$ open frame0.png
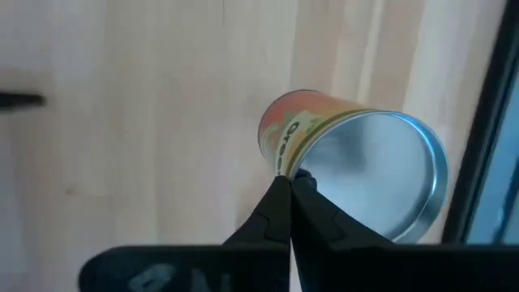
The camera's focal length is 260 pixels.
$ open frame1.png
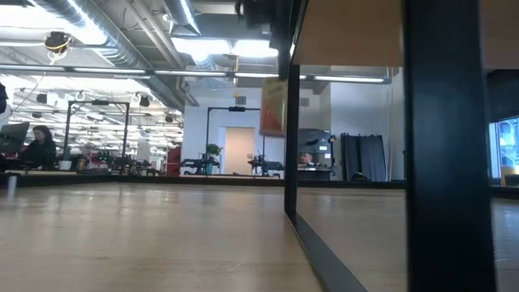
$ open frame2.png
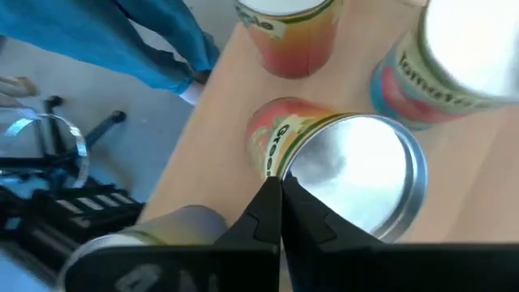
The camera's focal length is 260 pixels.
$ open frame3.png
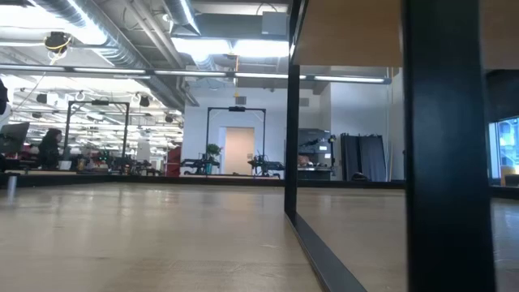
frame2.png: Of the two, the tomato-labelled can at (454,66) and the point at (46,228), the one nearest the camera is the tomato-labelled can at (454,66).
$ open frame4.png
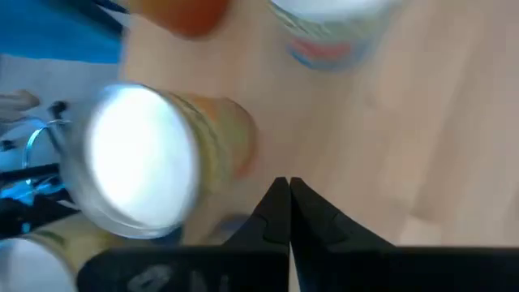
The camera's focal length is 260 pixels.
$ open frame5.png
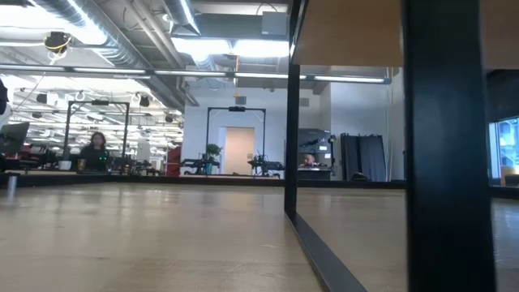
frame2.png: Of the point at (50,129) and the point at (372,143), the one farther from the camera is the point at (50,129).
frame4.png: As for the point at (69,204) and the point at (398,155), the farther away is the point at (69,204).
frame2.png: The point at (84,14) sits 64cm from the camera.
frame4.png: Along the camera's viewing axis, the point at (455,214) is 30cm out.
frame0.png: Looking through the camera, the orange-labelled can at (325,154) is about 13cm away.
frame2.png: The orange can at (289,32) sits 15cm from the camera.
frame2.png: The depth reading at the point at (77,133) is 125cm.
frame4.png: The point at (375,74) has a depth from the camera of 31cm.
